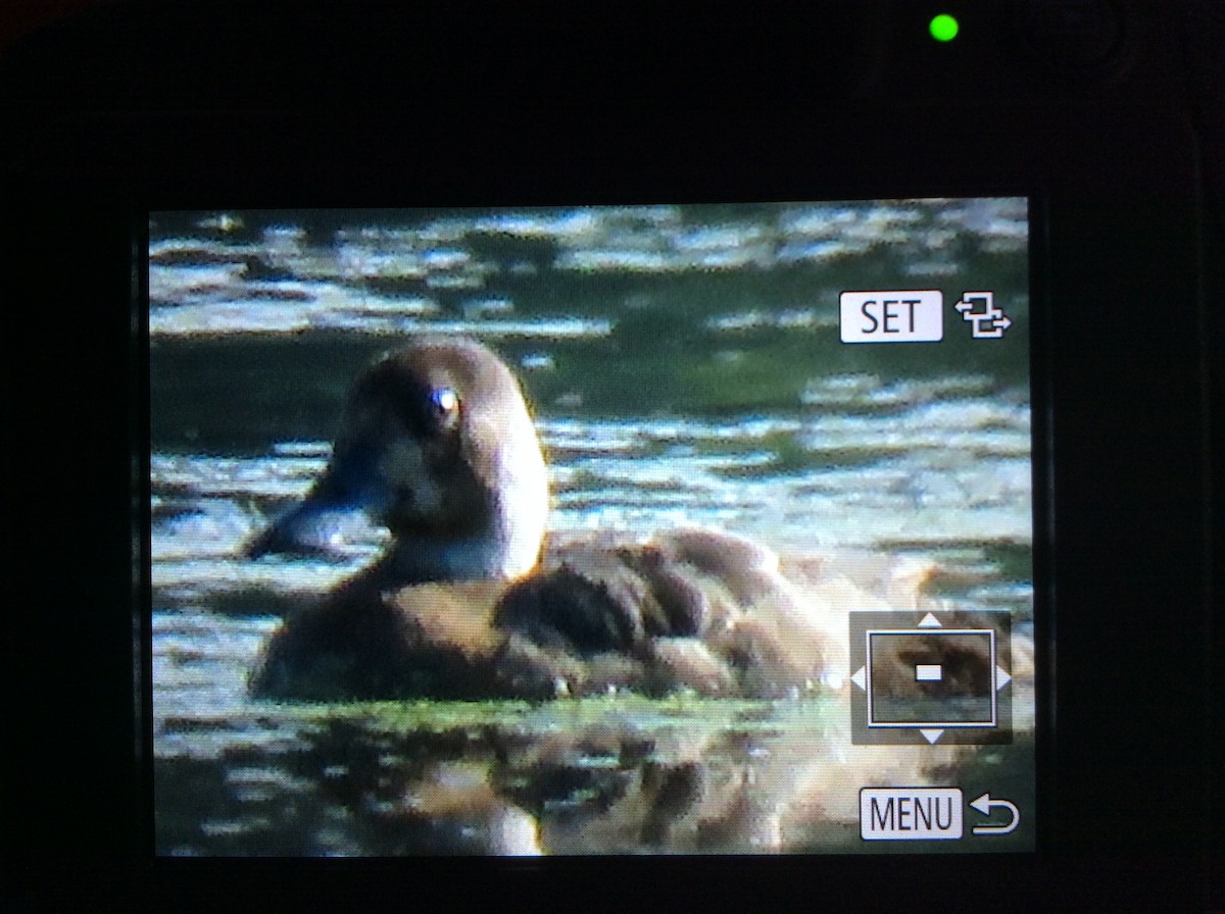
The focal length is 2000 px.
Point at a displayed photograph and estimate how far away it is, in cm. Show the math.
Position in the image: (592, 527)
Edges: (151, 534), (1033, 527)
Size in the image = sqrt((1033 - 151)**2 + (534 - 527)**2) = 882 px
Actual size ~ 6.1 cm
Distance = focal length * actual size / size in the image = 2000 * 6.1 / 882 = 13.8 cm
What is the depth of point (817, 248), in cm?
13.8
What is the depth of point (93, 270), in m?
0.140
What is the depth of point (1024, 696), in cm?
13.8
